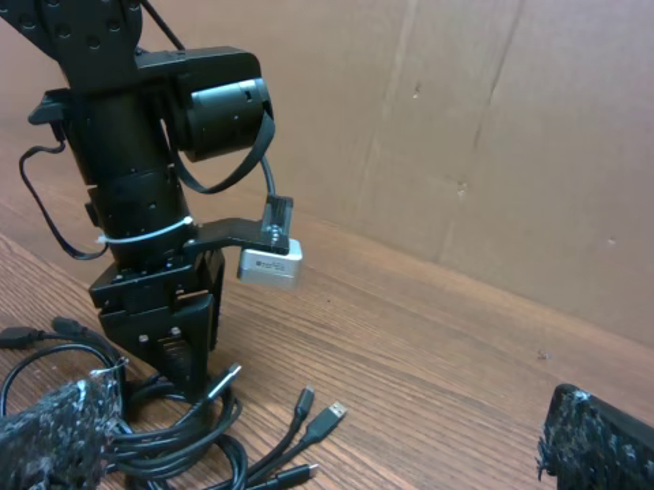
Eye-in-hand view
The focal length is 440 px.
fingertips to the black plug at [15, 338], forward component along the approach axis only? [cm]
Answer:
Still 21.1 centimetres.
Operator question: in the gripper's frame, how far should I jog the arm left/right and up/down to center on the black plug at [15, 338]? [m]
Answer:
Shift 0.254 metres to the left and 0.142 metres down.
